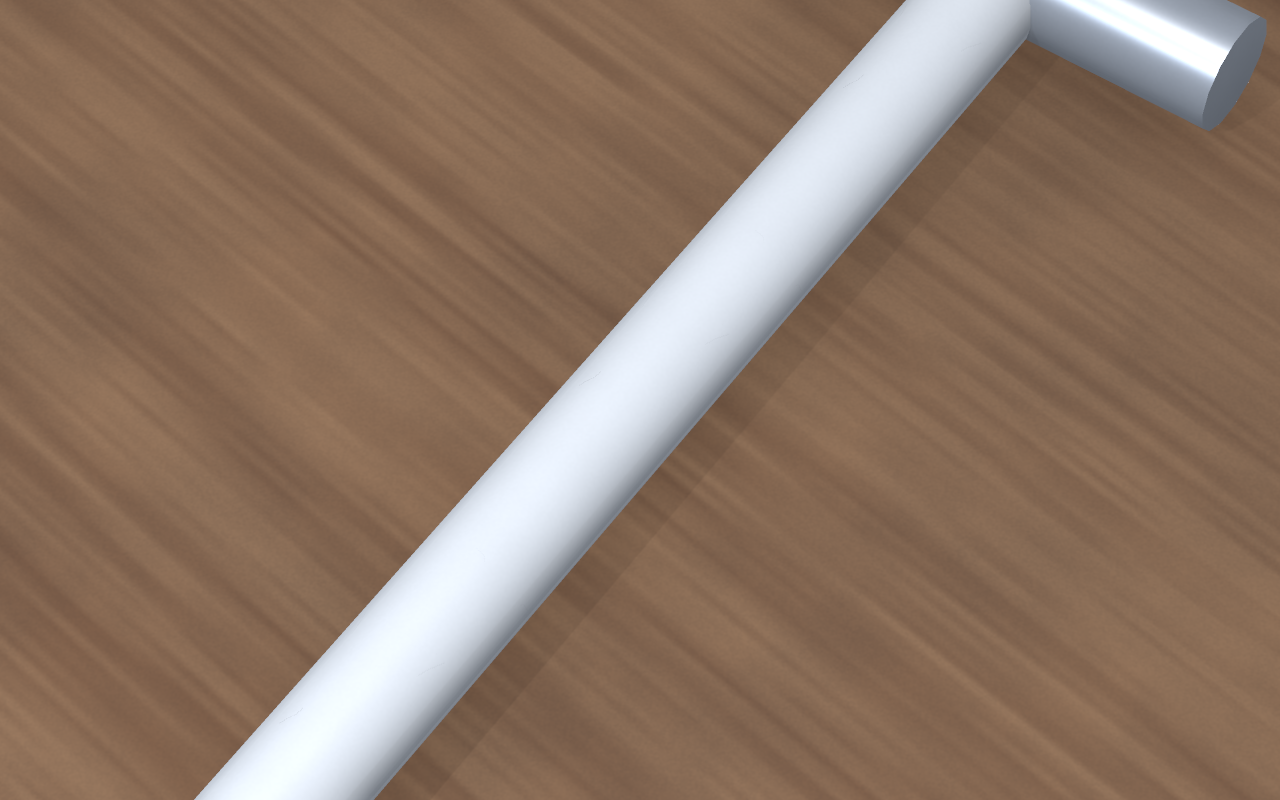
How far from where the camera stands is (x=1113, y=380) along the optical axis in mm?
724

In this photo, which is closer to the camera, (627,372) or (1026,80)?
(627,372)

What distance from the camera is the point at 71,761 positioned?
675mm

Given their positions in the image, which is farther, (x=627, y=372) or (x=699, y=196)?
(x=699, y=196)

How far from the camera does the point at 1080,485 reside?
70.9cm

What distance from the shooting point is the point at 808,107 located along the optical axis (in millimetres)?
768

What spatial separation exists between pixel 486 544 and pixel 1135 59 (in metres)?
0.184

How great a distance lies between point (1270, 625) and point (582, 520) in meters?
0.135

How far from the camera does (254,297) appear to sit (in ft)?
2.427

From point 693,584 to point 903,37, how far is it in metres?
0.130

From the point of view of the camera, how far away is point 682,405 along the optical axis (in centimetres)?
69.9

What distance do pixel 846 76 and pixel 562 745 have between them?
16.0 cm

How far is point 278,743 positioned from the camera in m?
0.648

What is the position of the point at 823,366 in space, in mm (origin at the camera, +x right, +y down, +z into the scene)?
(38, -7, 727)

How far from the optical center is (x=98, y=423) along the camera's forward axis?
28.40 inches

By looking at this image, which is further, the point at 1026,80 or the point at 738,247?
the point at 1026,80

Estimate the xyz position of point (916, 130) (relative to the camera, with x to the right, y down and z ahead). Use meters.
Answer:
(0.057, -0.056, 0.738)

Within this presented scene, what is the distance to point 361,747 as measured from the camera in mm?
651

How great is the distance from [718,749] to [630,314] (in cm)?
9.2

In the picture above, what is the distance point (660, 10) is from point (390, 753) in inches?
8.08

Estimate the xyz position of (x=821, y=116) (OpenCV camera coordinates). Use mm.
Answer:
(38, -59, 735)
